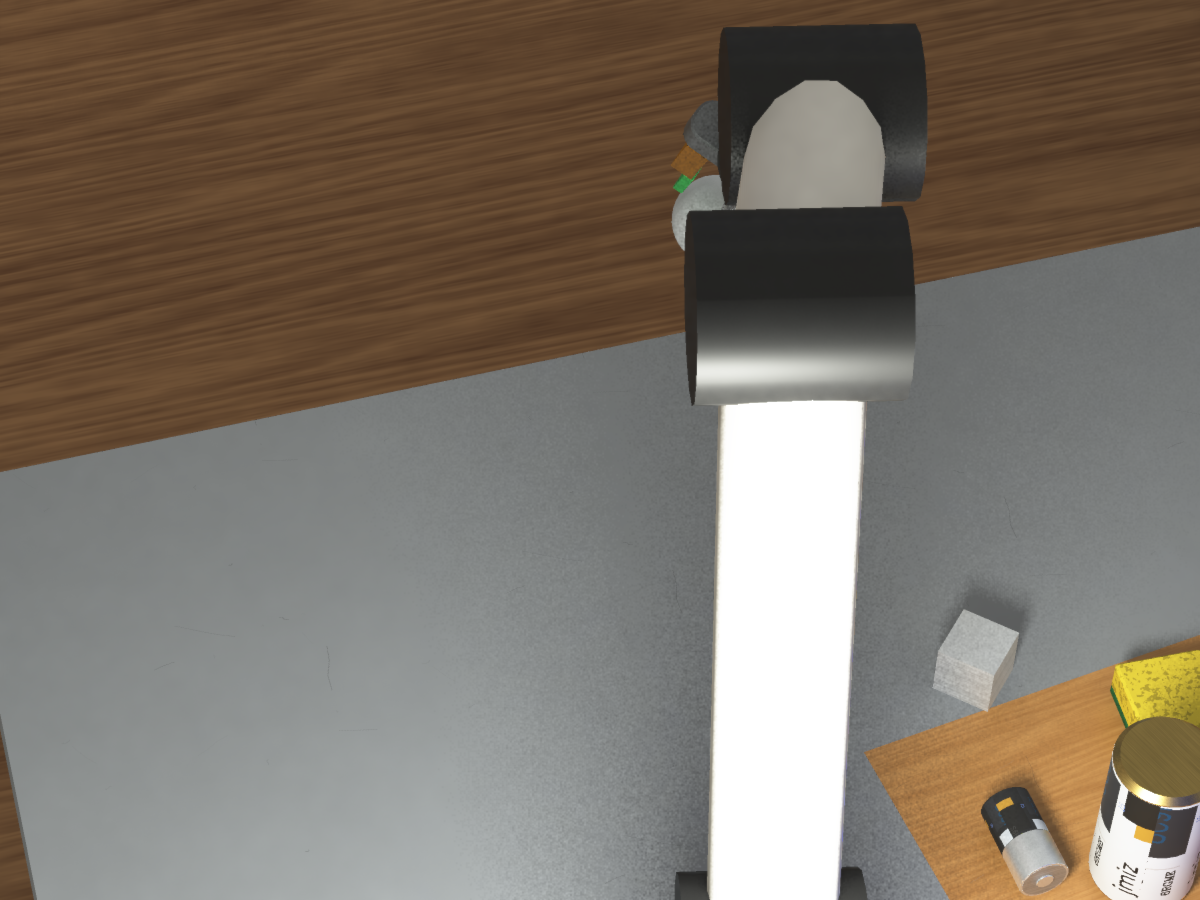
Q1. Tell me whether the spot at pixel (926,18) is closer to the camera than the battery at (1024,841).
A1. no

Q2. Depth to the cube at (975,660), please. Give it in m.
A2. 2.03 metres

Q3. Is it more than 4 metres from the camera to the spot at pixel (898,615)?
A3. no

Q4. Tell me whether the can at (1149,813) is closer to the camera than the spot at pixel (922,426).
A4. yes

